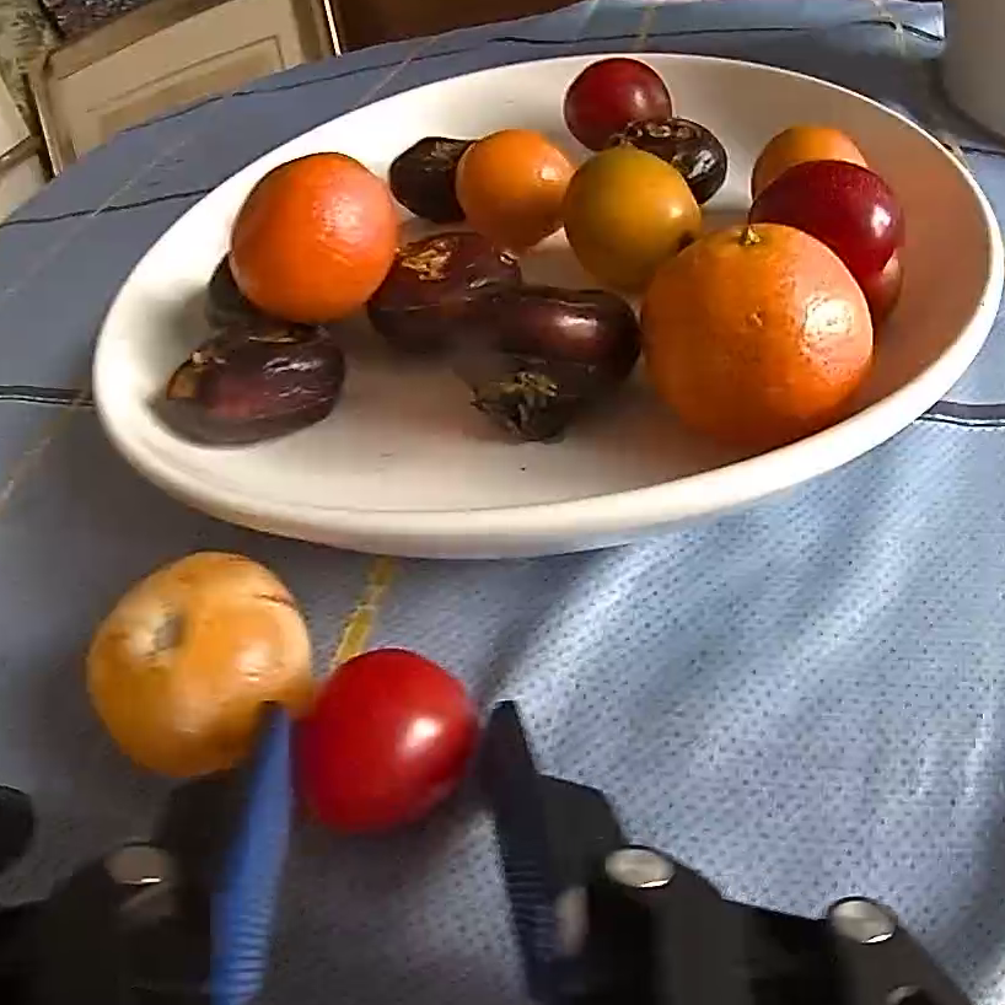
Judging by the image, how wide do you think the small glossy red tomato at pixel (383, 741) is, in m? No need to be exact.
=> approximately 0.03 metres
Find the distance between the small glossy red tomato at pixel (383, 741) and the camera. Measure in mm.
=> approximately 115 millimetres
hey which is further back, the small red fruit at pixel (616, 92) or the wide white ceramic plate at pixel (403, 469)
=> the small red fruit
